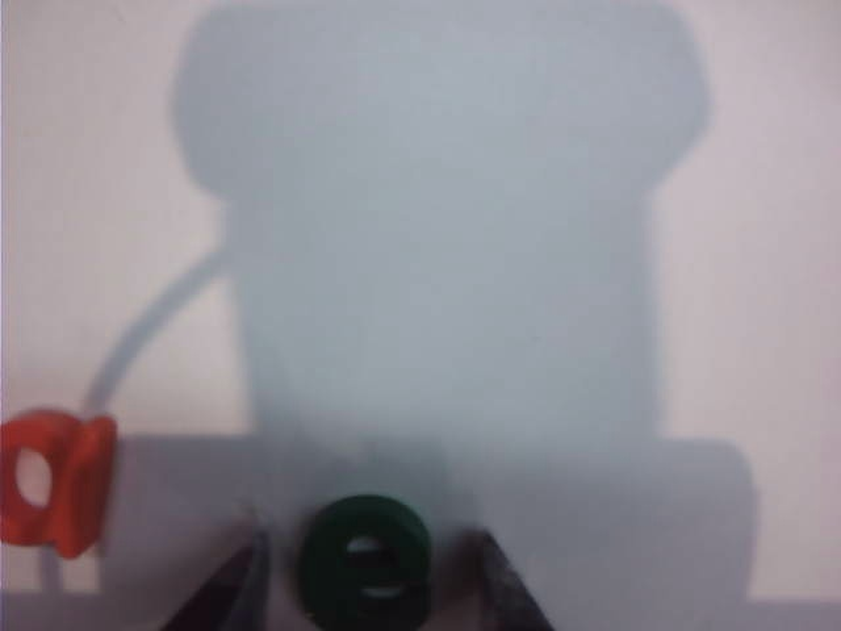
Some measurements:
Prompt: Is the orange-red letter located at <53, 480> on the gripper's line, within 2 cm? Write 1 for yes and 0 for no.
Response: 0

